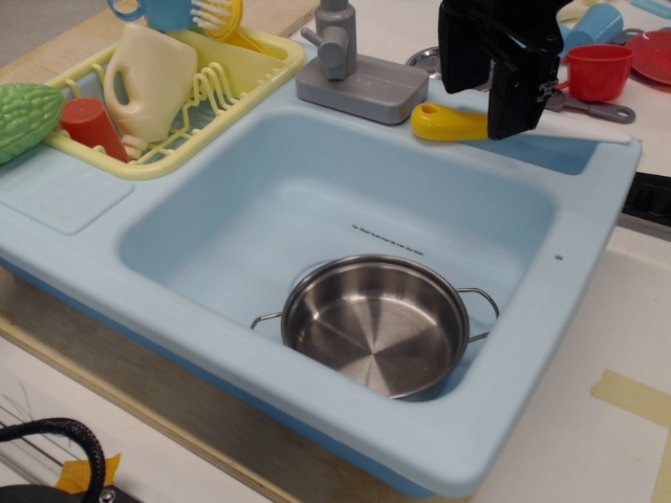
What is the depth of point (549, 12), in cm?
30.8
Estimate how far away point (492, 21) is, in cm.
31.0
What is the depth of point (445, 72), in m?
0.376
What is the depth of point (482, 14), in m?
0.314
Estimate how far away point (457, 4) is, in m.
0.348
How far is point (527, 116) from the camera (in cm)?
34.1
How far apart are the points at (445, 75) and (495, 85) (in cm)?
6.3
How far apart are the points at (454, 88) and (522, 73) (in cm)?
7.8
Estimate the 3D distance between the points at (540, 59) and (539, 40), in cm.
0.8
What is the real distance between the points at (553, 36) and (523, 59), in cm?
1.7
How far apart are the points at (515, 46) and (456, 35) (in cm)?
4.3
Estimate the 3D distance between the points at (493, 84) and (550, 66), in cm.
3.2
